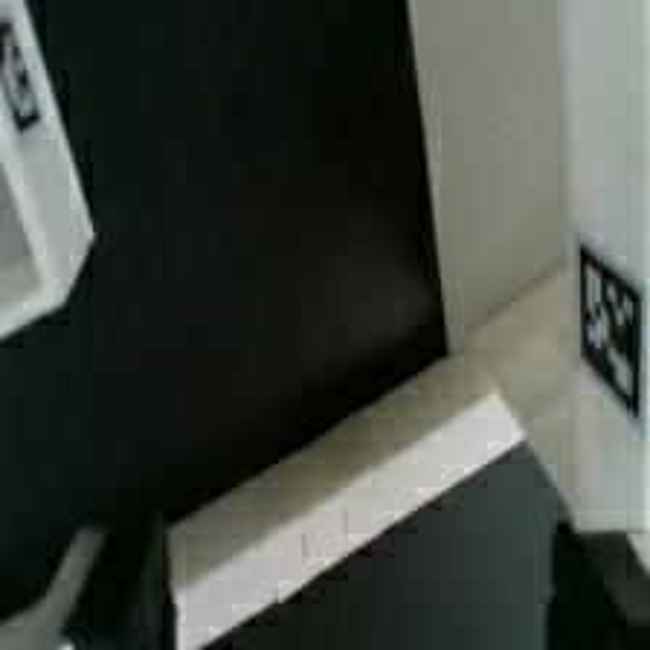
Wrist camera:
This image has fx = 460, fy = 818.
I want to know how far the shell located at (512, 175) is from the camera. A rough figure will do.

Roughly 22 cm.

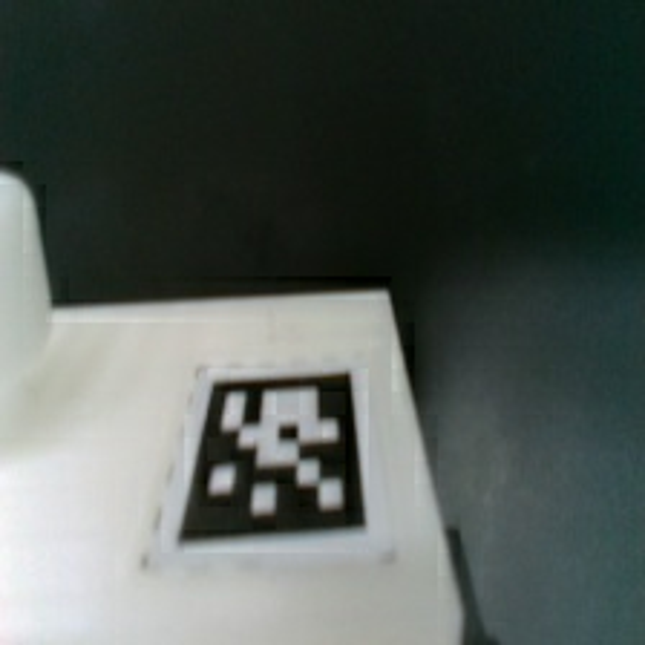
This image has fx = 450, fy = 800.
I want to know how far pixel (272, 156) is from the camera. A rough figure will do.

Roughly 8 cm.

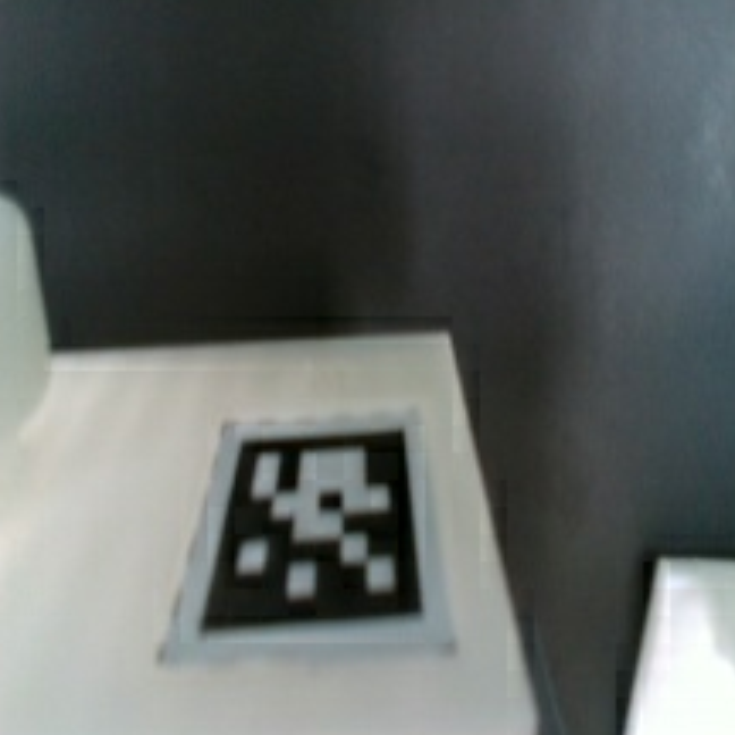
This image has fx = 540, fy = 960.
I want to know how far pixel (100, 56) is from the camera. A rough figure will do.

Roughly 10 cm.

